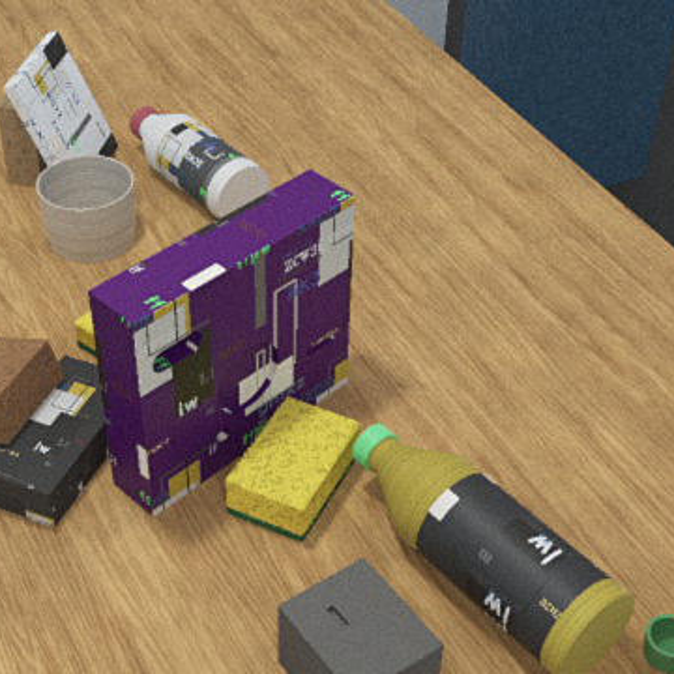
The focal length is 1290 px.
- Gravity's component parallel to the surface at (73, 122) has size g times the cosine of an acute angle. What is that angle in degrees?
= 23
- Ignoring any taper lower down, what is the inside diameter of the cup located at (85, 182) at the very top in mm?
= 75
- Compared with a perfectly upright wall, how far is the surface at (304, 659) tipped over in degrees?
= 0
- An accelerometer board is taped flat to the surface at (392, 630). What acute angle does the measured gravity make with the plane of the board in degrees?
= 90
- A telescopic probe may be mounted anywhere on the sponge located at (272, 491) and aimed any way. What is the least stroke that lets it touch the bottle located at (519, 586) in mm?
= 7
